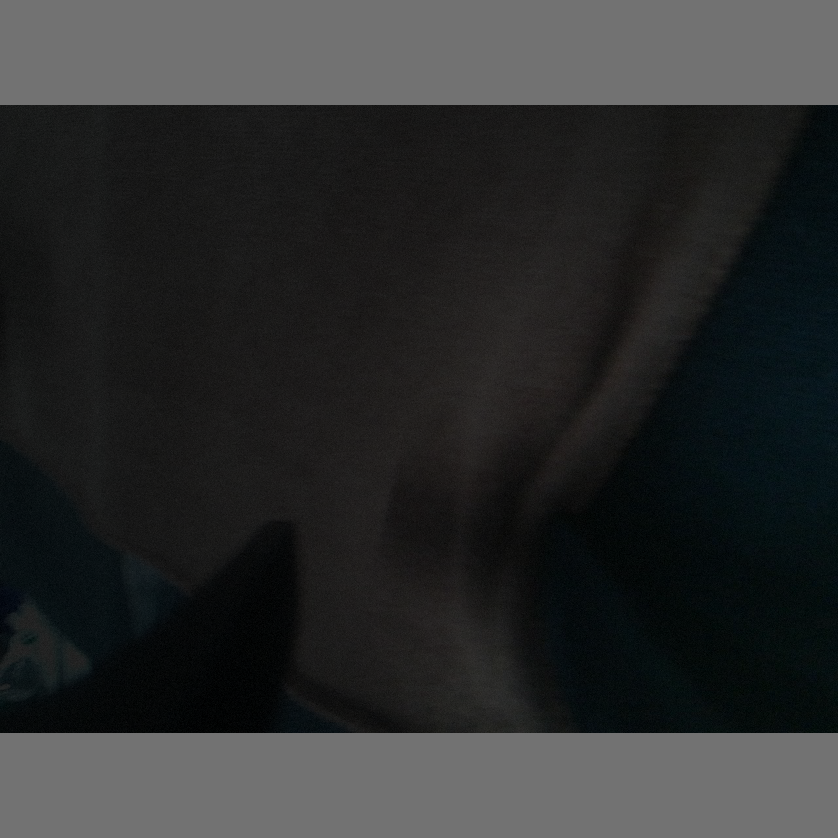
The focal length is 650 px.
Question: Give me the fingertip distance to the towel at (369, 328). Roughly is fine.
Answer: approx. 5 centimeters

